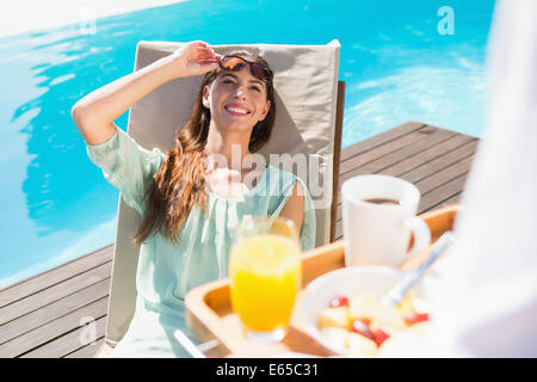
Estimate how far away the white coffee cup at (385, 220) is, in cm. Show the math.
Opposite edges: (385, 174), (385, 266)
True size across the view ≈ 16.0 cm
Apparent size = 266 - 174 = 92 px
Focal length ≈ 530 px
Distance from the camera = focal length × true size / apparent size = 530 × 16.0 / 92 = 92.2 cm
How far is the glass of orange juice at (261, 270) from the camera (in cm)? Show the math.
Opposite edges: (271, 216), (271, 341)
True size across the view ≈ 20.3 cm
Apparent size = 341 - 216 = 125 px
Distance from the camera = focal length × true size / apparent size = 530 × 20.3 / 125 = 86.1 cm
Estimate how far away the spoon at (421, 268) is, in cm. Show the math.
Opposite edges: (453, 235), (387, 305)
True size across the view ≈ 15.5 cm
Apparent size = √((453 - 387)² + (305 - 235)²) = 96 px
Distance from the camera = focal length × true size / apparent size = 530 × 15.5 / 96 = 85.6 cm
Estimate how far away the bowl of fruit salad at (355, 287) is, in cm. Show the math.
Opposite edges: (298, 323), (403, 270)
True size across the view ≈ 19.0 cm
Apparent size = √((403 - 298)² + (323 - 270)²) = 118 px
Distance from the camera = focal length × true size / apparent size = 530 × 19.0 / 118 = 85.3 cm
